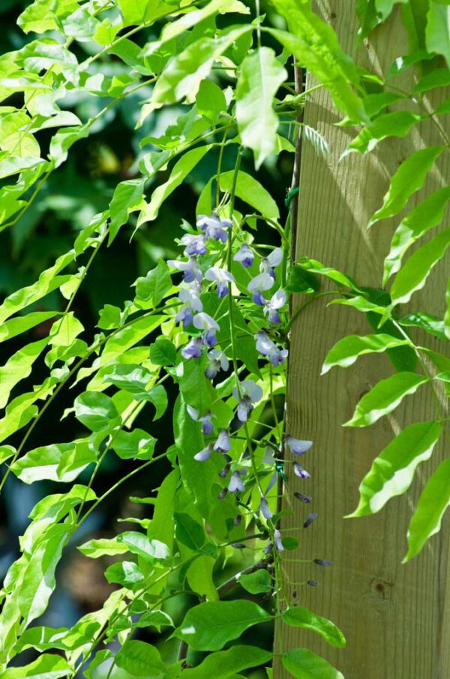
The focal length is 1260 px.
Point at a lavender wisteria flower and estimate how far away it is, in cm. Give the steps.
Location: (247, 398)
Edges: (241, 421), (251, 379)
Span in pixels = sqrt((251 - 241)^2 + (421 - 379)^2) = 43 px
Physical span: about 2.4 cm
Depth = focal length * physical span / span in pixels = 1260 * 2.4 / 43 = 70.3 cm
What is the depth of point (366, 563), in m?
0.752
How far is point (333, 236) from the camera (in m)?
0.750
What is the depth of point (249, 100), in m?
0.502
